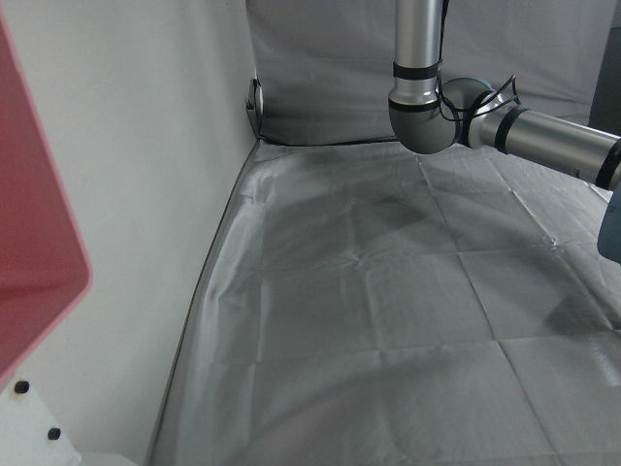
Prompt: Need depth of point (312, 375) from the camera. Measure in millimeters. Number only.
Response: 655

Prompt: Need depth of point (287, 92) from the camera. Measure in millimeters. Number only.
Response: 1288

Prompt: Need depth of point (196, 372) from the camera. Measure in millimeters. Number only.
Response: 665

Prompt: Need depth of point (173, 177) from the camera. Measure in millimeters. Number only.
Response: 675

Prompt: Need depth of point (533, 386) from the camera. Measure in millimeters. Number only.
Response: 616

